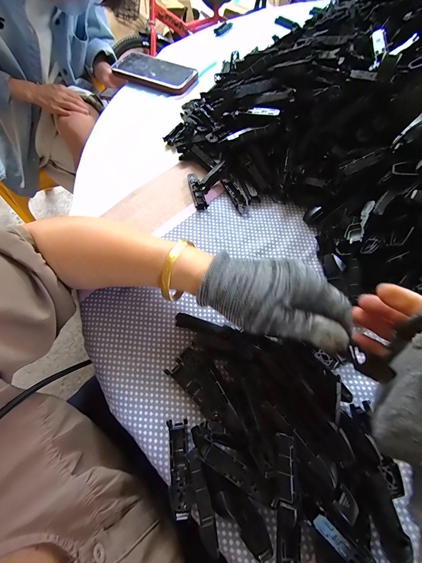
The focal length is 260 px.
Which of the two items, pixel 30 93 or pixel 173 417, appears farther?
pixel 30 93

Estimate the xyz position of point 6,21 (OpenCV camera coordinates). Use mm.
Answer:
(-549, -701, 701)

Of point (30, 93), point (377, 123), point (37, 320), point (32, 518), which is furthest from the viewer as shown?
point (30, 93)

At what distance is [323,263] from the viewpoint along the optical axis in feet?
0.989

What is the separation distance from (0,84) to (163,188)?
812mm

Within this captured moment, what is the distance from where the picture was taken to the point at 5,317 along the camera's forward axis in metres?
0.200

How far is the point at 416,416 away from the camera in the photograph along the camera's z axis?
0.492ft

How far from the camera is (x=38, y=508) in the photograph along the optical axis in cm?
18.0

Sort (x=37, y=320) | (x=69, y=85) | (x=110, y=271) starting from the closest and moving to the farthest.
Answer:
(x=37, y=320) < (x=110, y=271) < (x=69, y=85)

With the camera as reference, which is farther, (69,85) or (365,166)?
(69,85)

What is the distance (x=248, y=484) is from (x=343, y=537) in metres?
0.069

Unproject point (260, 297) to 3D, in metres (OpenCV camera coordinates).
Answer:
(0.034, 0.011, 0.181)

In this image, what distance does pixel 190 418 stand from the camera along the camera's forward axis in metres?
0.242

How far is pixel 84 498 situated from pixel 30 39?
1.100m

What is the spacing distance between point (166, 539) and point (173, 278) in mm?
245

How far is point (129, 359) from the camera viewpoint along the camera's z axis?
0.265m

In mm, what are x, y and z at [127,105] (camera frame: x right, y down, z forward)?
(-160, -337, 499)

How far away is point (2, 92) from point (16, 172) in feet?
0.928

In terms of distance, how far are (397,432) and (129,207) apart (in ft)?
1.178

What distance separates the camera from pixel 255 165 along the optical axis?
0.359 meters

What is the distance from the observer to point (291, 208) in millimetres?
356

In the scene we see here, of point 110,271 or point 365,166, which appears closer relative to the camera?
point 110,271

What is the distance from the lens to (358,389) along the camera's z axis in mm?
252
